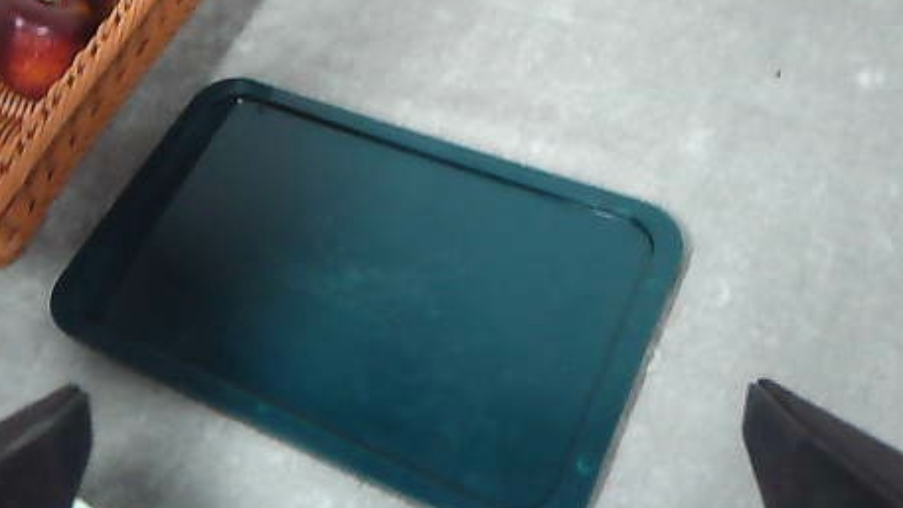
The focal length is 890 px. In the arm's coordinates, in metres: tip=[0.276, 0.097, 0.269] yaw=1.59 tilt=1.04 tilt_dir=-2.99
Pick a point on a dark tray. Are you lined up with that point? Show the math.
Dark tray: at (384, 299)
Spot straight below the gripper: below the image
Gap right in the image ≈ -0.062 m
Gap up in the image ≈ 0.157 m
Image right, in the arm's axes = (cos(yaw), sin(yaw)) = (cos(1.59), sin(1.59)) = (-0.019, 1.000)
Image up, in the arm's axes = (-sin(yaw), cos(yaw)) = (-1.000, -0.019)
Move = gap right × image right + gap up × image up = -0.062 × (-0.019, 1.000) + 0.157 × (-1.000, -0.019) = (-0.156, -0.065) m
Target = tip + move = (0.276, 0.097) + (-0.156, -0.065) = (0.120, 0.032) m
Distance to move = √((-0.156)² + (-0.065)²) = 0.169 m
Lined up (within 0.02 m)? 0.169 ≥ 0.02, so no
